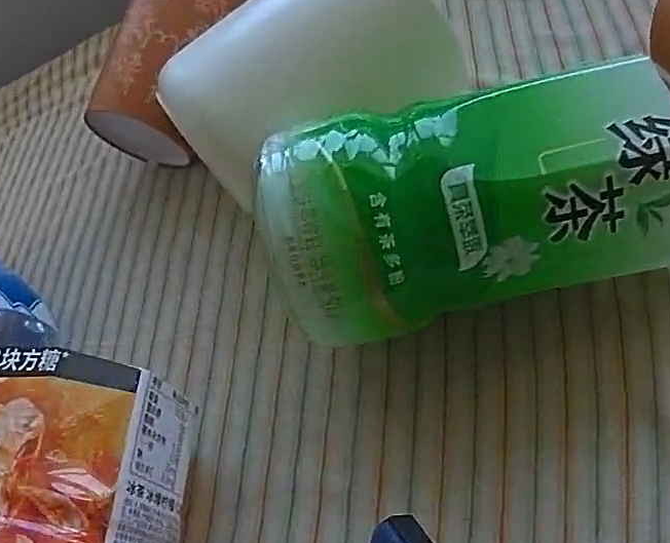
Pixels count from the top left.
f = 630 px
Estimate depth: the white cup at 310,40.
about 19.3cm

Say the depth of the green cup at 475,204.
about 15.1cm

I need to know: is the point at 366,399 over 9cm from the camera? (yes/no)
yes

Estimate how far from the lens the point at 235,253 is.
about 24.5cm

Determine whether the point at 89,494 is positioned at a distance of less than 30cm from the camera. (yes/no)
yes

